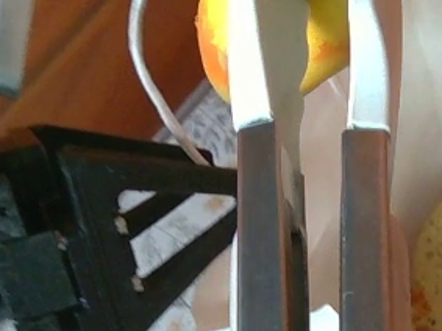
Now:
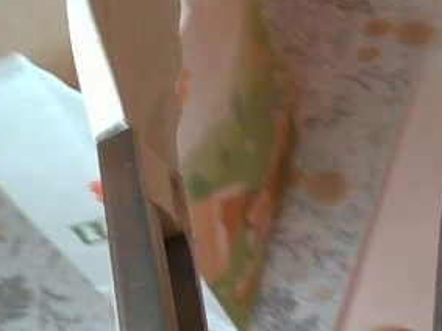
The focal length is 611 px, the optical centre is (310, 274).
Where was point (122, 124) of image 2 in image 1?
moved
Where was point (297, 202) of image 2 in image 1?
out of view
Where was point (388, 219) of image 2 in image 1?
out of view
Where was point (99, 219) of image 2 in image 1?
out of view
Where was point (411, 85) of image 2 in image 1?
out of view
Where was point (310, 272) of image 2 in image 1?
out of view
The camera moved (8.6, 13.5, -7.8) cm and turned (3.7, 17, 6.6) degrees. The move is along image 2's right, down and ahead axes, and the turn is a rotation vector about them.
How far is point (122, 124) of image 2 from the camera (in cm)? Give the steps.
Match in image 1: it moved, so can't triangulate
Depth by eye ~ 9.0 cm
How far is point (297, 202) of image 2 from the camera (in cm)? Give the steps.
Match in image 1: out of view, so can't triangulate
Depth by eye ~ 54.5 cm
